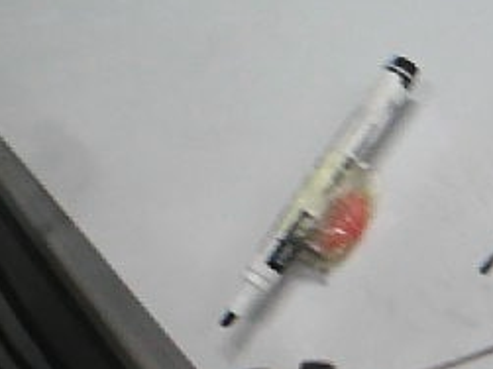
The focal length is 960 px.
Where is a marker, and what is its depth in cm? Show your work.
Pixel: (372, 118)
Endpoints: (227, 324), (412, 63)
Span in pixels = √((412 − 227)² + (324 − 63)²) = 320 px
Real span ≈ 13.7 cm
Depth = focal length × real span / span in pixels = 960 × 13.7 / 320 = 41.1 cm
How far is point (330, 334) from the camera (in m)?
0.389
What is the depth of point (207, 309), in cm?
43.9
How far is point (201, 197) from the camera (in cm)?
48.4
